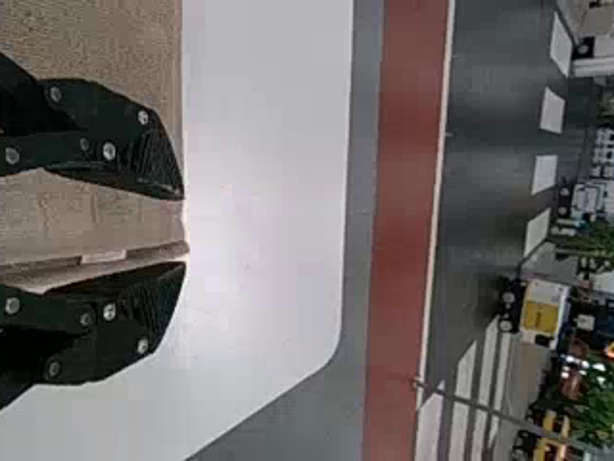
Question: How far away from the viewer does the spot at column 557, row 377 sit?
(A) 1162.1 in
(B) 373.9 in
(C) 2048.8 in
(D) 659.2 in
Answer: (B) 373.9 in

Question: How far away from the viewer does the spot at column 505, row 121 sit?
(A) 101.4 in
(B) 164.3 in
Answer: (B) 164.3 in

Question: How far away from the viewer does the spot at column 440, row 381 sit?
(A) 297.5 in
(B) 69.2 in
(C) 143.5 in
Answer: (C) 143.5 in

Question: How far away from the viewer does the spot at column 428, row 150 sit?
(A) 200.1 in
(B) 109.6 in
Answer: (B) 109.6 in

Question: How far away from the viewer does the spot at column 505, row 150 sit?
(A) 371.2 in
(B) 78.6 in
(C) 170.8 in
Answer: (C) 170.8 in

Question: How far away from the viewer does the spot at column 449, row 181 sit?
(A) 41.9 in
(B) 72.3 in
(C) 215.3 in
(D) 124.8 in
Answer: (D) 124.8 in

